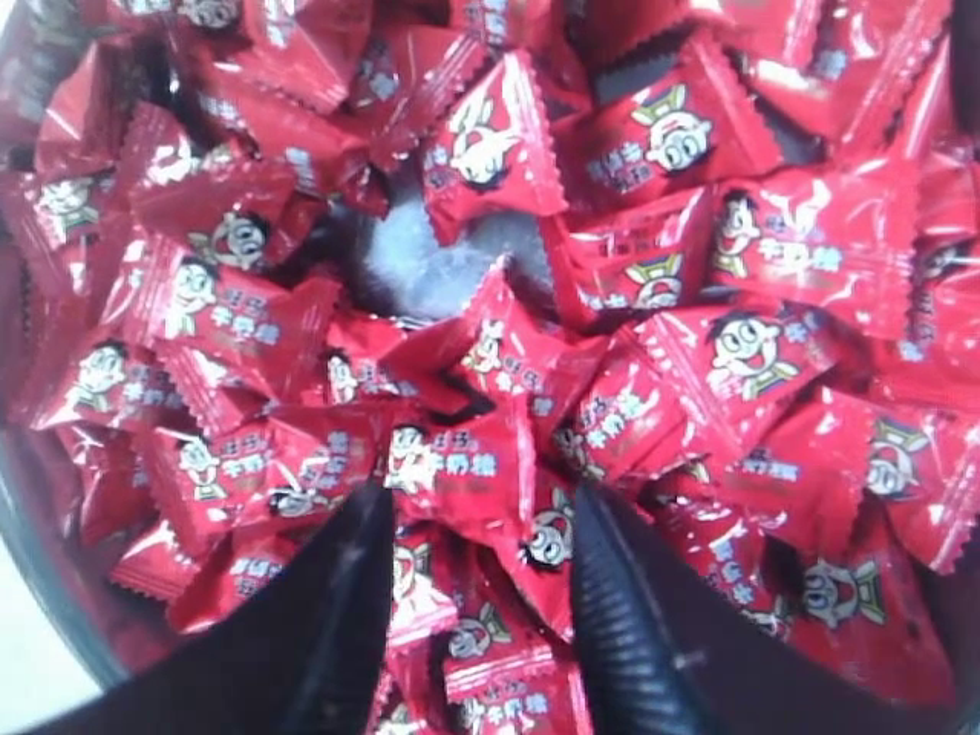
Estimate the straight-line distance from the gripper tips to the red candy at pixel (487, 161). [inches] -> 2.8
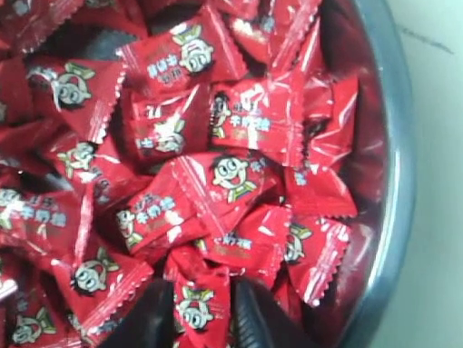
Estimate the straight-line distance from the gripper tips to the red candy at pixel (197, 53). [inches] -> 3.3
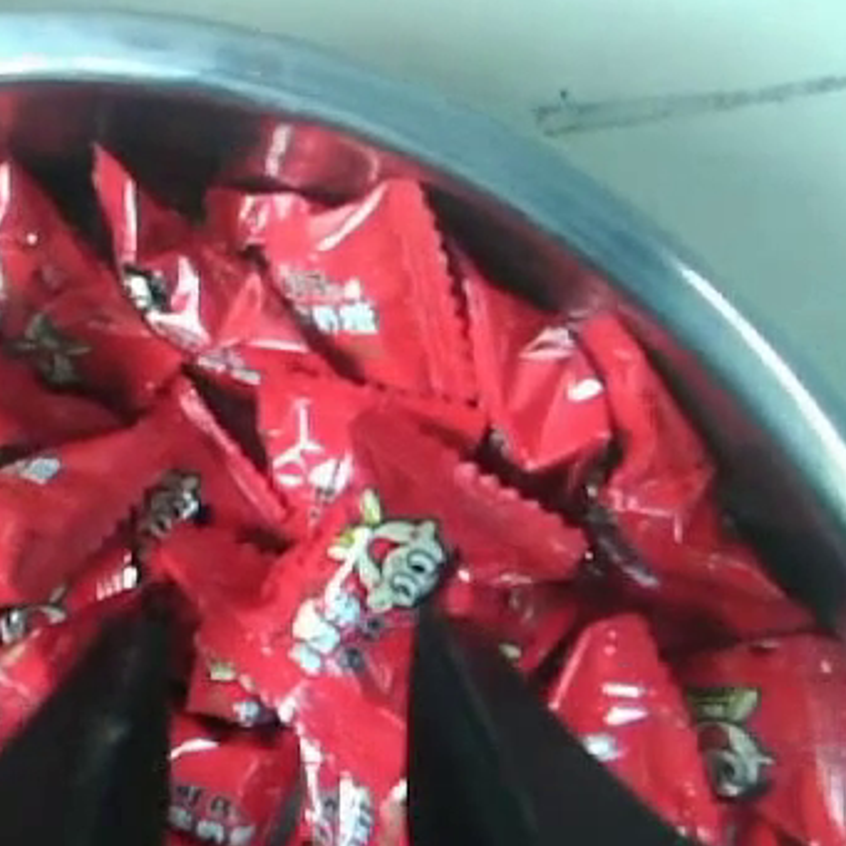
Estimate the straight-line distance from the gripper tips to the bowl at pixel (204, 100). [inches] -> 2.7
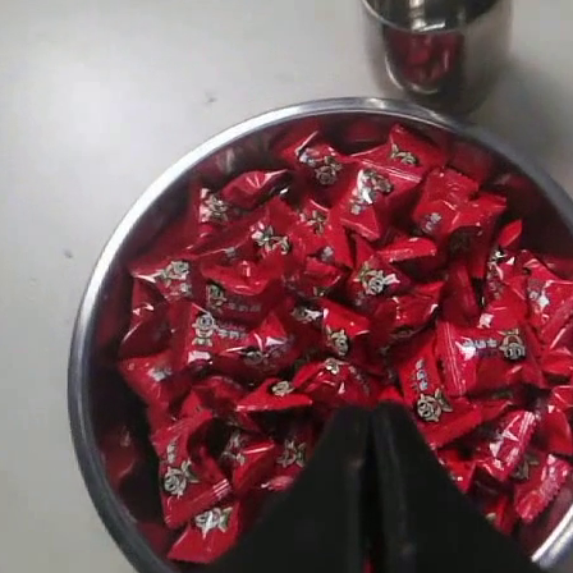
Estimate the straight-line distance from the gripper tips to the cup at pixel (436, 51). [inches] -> 7.9
